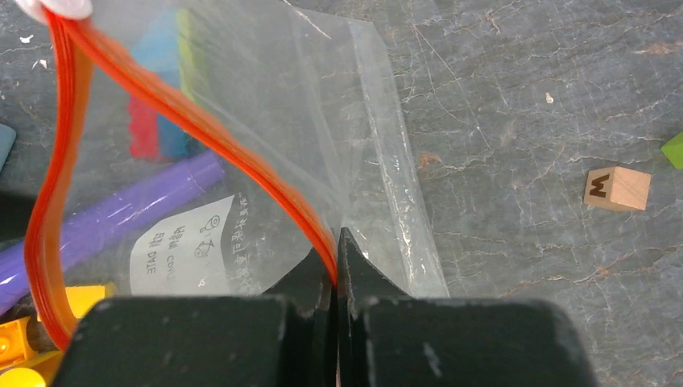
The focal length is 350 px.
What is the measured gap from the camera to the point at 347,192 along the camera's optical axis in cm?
29.2

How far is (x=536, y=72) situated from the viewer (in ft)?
1.009

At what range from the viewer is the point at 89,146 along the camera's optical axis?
11.24 inches

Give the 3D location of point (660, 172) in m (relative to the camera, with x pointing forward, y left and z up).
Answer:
(0.306, -0.284, 0.019)

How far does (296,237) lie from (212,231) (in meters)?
0.069

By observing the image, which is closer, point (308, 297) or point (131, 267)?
point (308, 297)

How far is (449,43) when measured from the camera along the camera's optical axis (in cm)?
30.5

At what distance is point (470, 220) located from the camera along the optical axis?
0.296m

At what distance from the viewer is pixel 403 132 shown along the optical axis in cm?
29.8

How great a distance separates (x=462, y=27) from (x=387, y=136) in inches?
4.77

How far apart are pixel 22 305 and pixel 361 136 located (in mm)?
299

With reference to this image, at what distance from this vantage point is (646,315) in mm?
297

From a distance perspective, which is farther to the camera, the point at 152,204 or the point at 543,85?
the point at 543,85

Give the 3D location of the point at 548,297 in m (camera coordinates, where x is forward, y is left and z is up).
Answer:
(0.294, -0.178, -0.088)

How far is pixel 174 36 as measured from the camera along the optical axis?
0.263 m

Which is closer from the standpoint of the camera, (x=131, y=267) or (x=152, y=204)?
(x=152, y=204)

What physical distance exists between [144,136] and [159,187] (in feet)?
0.129

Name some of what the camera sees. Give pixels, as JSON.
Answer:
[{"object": "clear zip-top bag", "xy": [266, 97]}]
